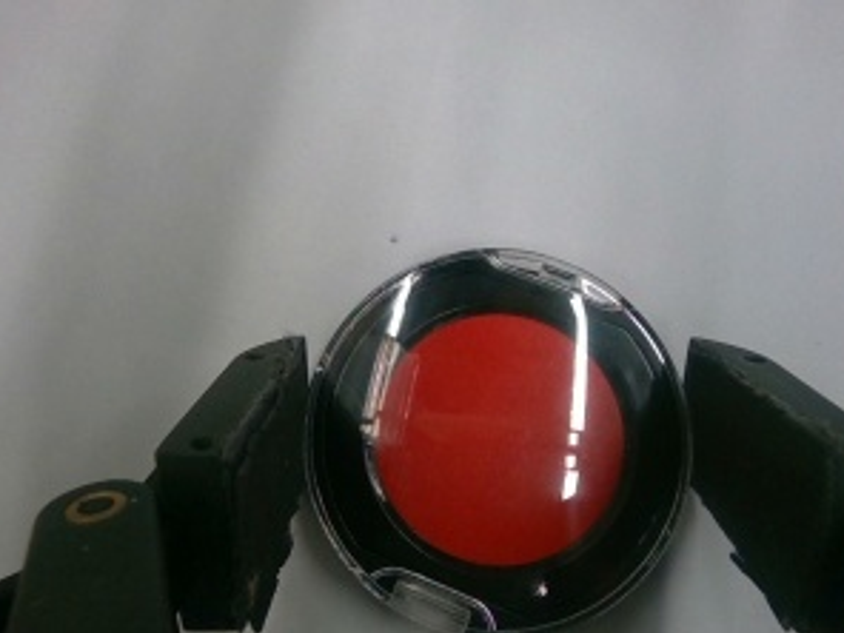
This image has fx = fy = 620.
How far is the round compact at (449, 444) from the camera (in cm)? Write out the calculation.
Real span ≈ 5.3 cm
Opposite edges: (309, 444), (688, 444)
Apparent span = 688 − 309 = 379 px
Distance from the camera = focal length × real span / apparent span = 620 × 5.3 / 379 = 8.7 cm
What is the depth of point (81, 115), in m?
0.12
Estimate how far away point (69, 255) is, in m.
0.12
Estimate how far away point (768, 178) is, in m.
0.12
